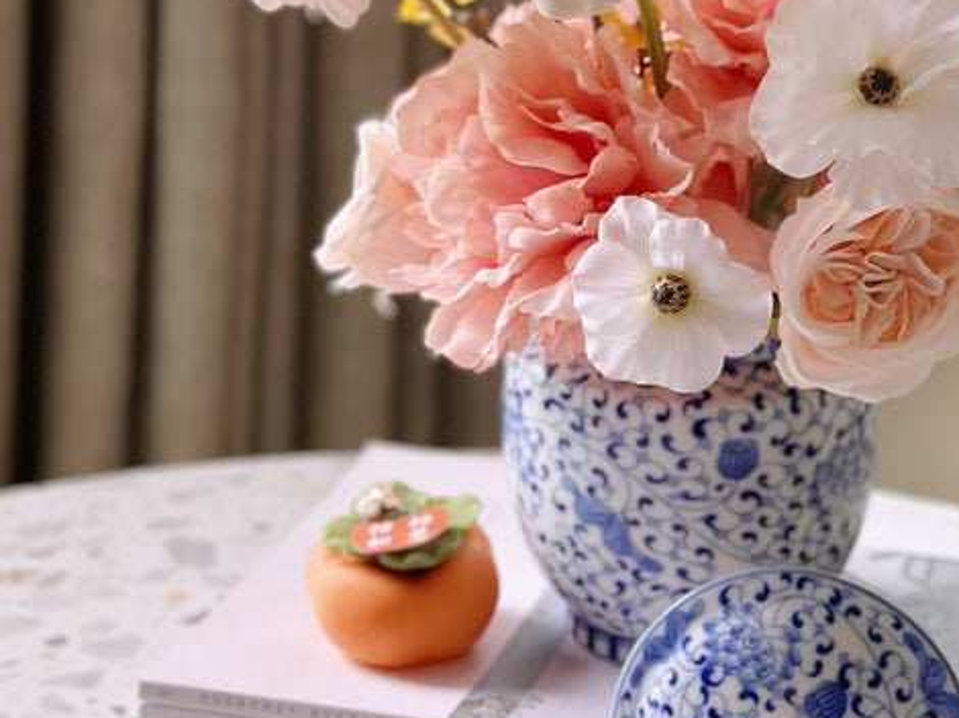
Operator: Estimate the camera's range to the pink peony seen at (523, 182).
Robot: about 103.2 cm
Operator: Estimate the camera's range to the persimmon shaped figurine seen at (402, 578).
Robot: about 113.5 cm
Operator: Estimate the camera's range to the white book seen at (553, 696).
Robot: about 112.7 cm
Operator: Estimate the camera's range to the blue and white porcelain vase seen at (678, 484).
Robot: about 108.7 cm
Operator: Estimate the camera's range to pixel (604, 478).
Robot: about 109.3 cm
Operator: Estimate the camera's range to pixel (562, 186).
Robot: about 101.1 cm
